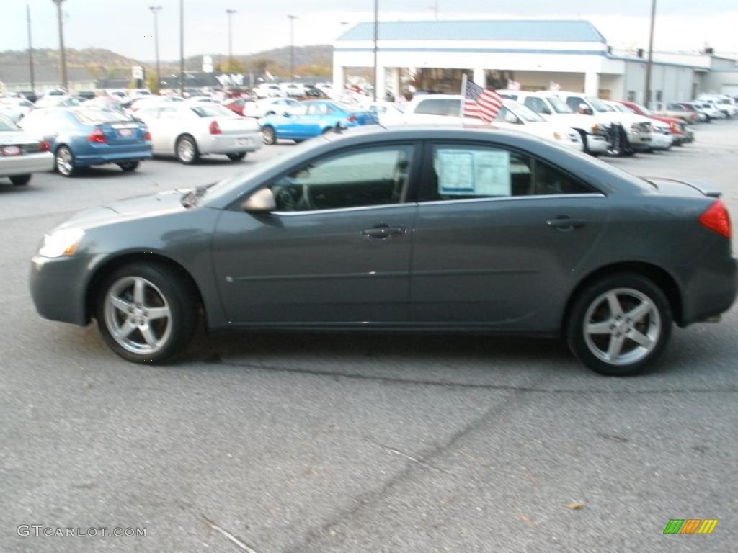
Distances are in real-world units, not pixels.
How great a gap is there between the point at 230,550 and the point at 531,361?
3060 millimetres

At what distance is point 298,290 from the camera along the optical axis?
18.6 feet

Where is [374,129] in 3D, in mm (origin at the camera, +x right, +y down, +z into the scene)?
(37, -999, 6035)

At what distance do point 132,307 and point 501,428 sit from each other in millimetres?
2549

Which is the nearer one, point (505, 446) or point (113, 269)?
point (505, 446)

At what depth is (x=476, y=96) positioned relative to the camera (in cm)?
1856

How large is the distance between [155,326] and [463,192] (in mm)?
2207

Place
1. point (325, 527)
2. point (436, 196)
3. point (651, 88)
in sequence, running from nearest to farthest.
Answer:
point (325, 527) < point (436, 196) < point (651, 88)

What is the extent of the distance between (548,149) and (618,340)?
4.30 feet

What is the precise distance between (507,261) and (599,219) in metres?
0.63

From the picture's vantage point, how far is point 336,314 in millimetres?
5727

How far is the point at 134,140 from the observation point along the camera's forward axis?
61.4 feet

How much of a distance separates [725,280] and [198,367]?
3.48 m

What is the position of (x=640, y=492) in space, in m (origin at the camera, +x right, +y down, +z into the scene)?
(1.26, 1.00, 4.10)

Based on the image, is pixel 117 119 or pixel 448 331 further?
pixel 117 119

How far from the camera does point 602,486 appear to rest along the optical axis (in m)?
4.15

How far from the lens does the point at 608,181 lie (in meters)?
5.70

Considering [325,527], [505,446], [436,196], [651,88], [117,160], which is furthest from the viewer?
[651,88]

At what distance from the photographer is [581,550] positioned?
3582mm

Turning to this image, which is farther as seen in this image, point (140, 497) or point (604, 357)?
point (604, 357)

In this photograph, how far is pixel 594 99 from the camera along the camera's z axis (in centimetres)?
3150

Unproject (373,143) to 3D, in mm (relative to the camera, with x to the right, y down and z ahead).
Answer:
(30, -860, 5730)

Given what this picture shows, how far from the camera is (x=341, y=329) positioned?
5.76m
